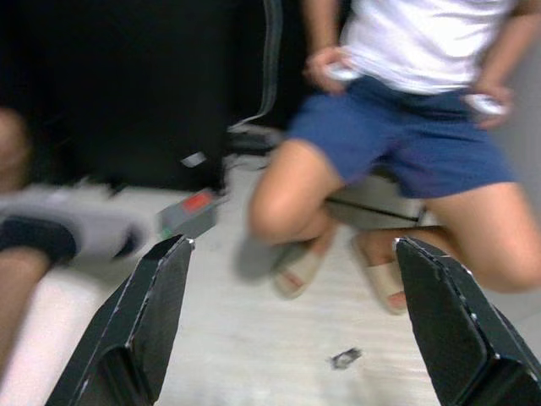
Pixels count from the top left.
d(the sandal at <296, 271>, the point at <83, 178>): 26.8 inches.
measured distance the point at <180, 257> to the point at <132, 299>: 0.9 inches.
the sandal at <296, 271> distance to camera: 36.4 inches.
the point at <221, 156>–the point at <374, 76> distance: 18.6 inches.
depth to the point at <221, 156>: 38.9 inches.
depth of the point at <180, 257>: 3.8 inches.
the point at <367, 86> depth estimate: 27.7 inches.
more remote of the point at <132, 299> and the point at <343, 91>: The point at <343, 91>.
